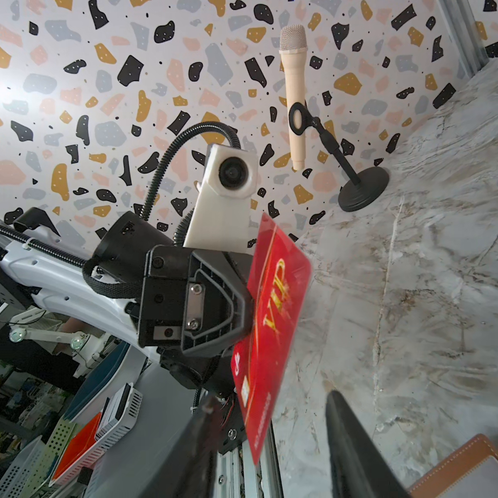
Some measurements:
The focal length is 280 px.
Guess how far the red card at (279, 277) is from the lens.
105 mm
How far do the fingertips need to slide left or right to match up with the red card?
right by 2 mm
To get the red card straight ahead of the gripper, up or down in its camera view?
up
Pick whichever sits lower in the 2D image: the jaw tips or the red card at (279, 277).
the jaw tips
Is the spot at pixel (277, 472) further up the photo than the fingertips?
no
